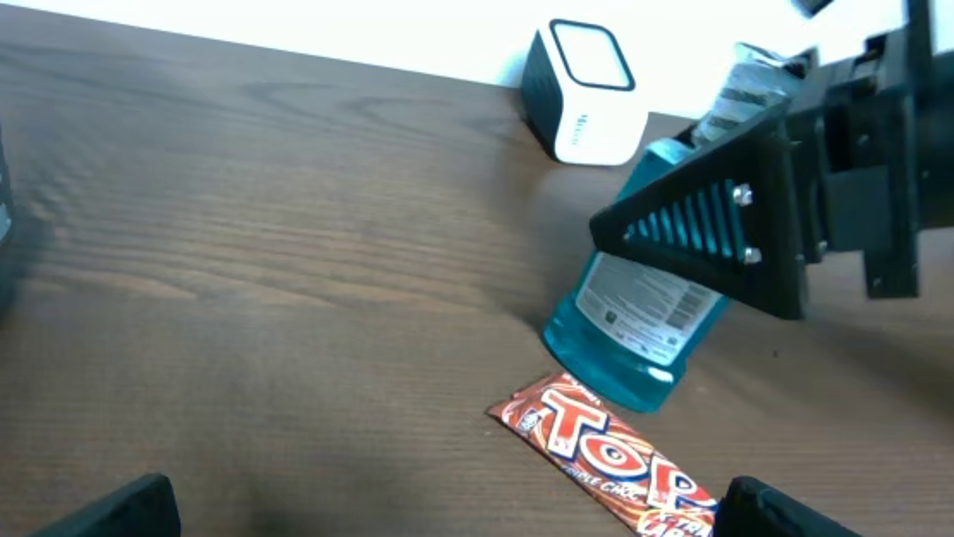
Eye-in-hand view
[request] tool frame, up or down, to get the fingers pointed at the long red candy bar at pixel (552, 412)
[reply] Down
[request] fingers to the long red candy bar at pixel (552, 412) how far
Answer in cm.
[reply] 19.7 cm
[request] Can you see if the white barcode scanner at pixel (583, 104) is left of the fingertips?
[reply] No
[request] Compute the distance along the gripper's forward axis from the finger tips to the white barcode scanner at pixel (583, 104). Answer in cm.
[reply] 42.3 cm
